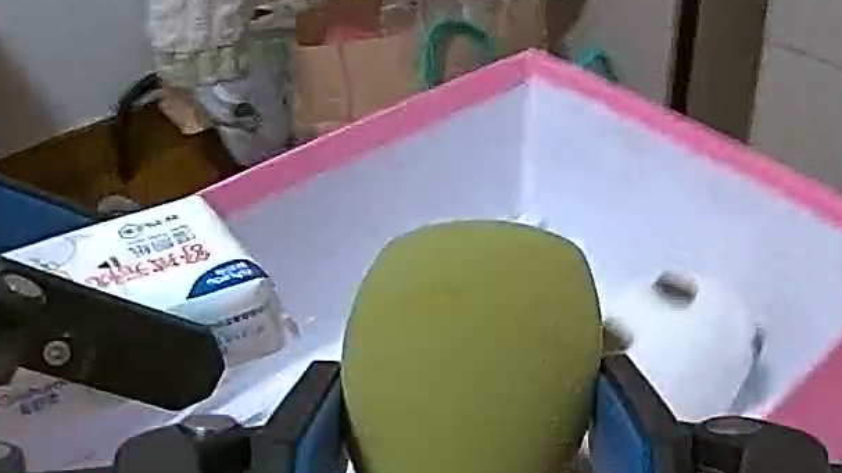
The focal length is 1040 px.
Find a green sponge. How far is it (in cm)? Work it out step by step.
Location: (469, 339)
Edge pixels: (344, 397), (591, 397)
Span in the image = 591 - 344 = 247 px
Real span ≈ 3.1 cm
Distance from the camera = focal length * real span / span in the image = 1040 * 3.1 / 247 = 13.1 cm
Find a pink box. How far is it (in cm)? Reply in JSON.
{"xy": [531, 139], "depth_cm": 48.6}
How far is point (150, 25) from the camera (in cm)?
110.2
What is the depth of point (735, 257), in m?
0.41
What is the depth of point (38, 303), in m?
0.15
